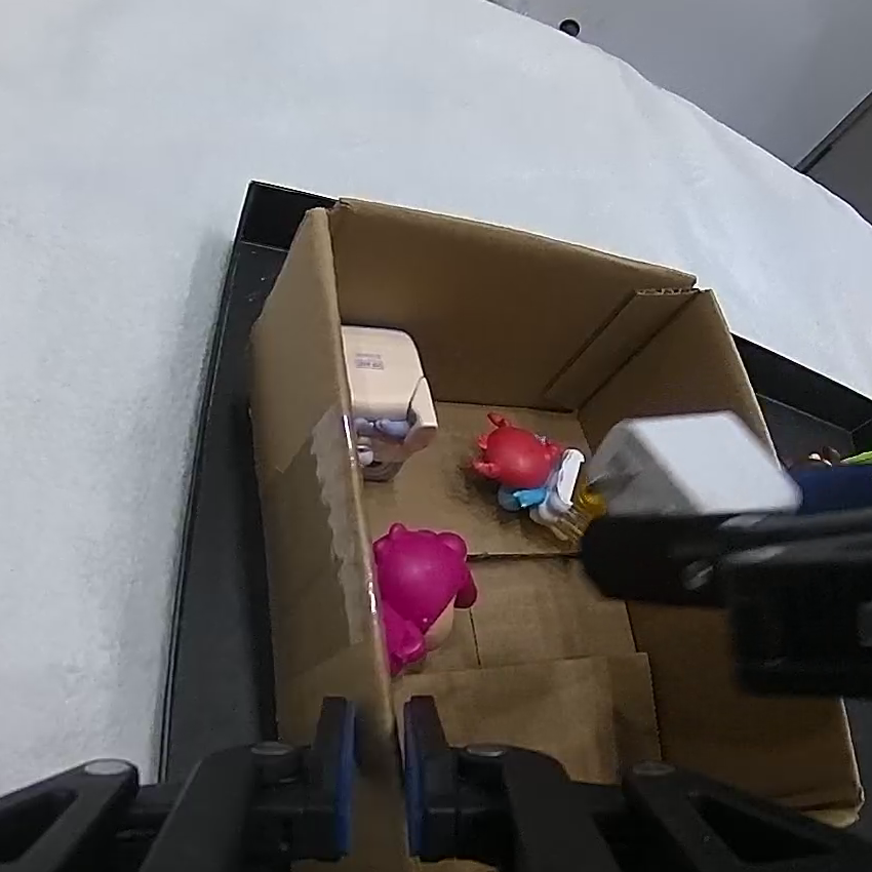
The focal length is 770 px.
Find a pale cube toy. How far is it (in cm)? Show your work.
Position in the image: (385, 382)
Edges: (372, 327), (402, 465)
Apparent size = √((402 - 372)² + (465 - 327)²) = 141 px
Real size ≈ 4.9 cm
Distance = focal length · real size / apparent size = 770 · 4.9 / 141 = 26.8 cm
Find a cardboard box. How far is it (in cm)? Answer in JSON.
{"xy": [318, 505], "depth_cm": 19.2}
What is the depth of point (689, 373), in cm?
26.8
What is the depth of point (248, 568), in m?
0.265
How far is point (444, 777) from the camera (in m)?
0.107
